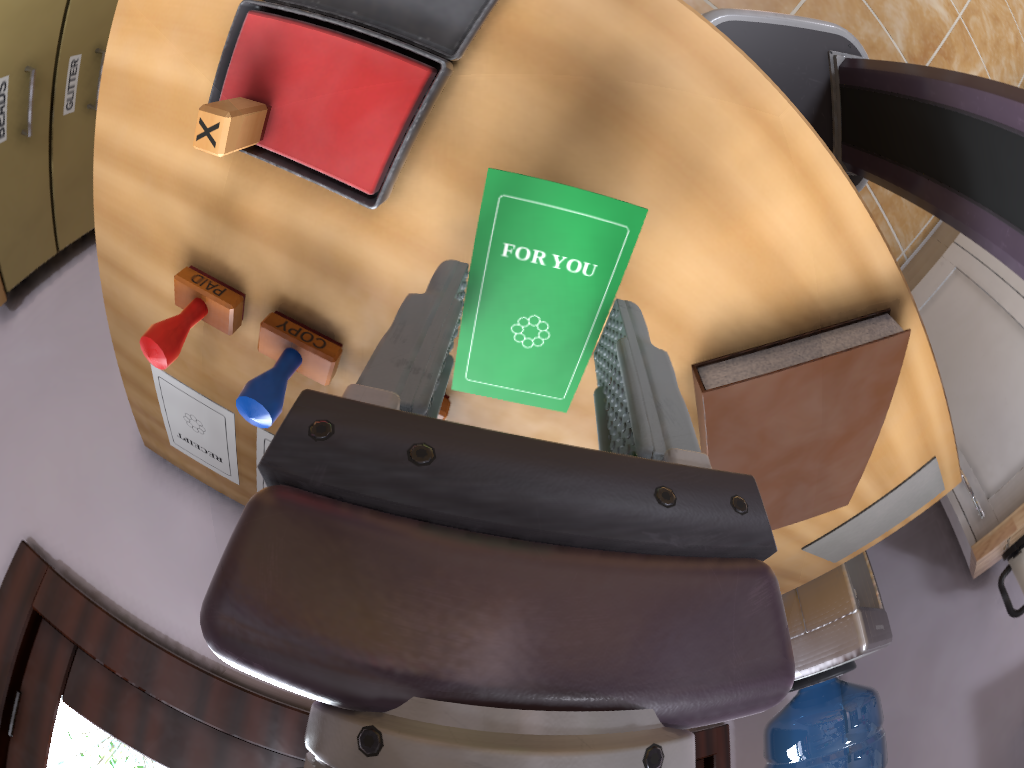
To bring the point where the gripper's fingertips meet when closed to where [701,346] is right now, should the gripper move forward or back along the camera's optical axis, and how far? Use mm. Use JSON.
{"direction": "forward", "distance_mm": 56}

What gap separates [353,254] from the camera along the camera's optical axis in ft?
0.613

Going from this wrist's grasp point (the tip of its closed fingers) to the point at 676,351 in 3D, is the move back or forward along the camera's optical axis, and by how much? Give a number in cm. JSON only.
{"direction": "forward", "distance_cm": 6.0}

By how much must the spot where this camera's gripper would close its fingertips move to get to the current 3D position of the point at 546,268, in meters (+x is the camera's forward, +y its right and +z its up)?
(-0.013, 0.003, 0.013)

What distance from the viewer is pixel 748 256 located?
16.8 cm

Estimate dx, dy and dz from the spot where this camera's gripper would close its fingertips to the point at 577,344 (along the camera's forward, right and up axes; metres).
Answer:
(0.008, 0.018, -0.012)

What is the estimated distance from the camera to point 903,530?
2.860 feet

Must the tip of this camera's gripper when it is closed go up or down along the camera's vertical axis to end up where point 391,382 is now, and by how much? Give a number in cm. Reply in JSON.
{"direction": "down", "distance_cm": 2.8}

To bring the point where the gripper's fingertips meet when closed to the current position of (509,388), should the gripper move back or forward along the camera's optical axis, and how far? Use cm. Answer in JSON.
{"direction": "forward", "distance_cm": 2.7}

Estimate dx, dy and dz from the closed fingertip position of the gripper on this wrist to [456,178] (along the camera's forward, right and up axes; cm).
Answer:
(0.9, -3.4, 6.3)

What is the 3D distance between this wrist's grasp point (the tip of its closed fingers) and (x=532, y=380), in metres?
0.035

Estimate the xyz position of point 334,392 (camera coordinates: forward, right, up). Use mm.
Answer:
(256, -123, -6)

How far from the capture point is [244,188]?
160mm

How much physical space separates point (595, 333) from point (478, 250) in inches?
2.22

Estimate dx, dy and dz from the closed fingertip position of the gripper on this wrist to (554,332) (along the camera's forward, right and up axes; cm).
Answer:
(0.5, 0.8, -0.8)

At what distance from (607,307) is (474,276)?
0.052m

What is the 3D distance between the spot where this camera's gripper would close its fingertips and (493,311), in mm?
16

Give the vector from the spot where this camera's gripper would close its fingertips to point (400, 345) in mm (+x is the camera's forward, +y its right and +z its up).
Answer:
(-55, -37, -19)

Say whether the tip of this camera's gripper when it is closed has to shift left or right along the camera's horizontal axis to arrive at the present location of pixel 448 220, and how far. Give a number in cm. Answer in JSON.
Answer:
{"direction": "left", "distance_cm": 3.9}

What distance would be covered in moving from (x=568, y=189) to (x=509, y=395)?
95 mm
